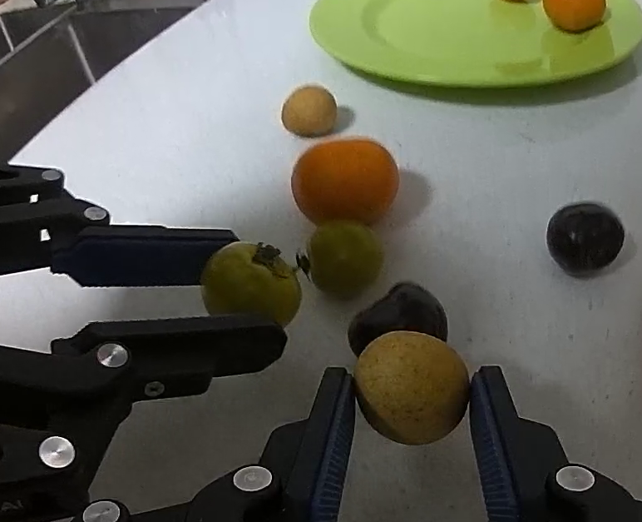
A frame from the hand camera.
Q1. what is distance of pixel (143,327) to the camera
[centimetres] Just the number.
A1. 11.3

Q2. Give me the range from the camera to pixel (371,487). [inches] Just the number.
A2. 5.7

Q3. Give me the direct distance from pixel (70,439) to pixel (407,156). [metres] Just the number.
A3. 0.189

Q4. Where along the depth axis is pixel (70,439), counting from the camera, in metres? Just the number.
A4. 0.085

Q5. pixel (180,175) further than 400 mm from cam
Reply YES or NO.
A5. NO.

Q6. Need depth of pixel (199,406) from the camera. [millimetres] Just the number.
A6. 174

